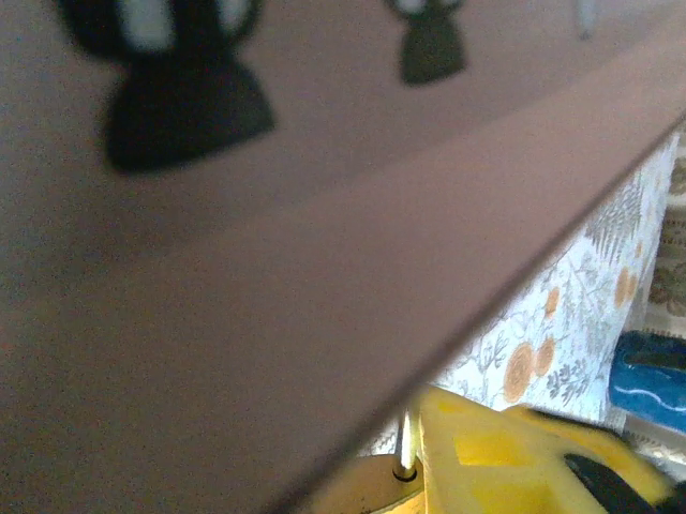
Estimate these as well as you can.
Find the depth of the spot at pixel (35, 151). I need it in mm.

Roughly 82 mm from the viewpoint.

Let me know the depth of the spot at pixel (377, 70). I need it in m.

0.14 m or so.

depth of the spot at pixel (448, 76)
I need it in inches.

The depth is 6 in.

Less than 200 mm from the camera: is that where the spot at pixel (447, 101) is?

Yes

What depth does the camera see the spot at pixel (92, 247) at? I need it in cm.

Close to 9 cm.

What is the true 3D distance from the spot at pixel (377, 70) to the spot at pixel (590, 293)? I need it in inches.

It's about 11 in.

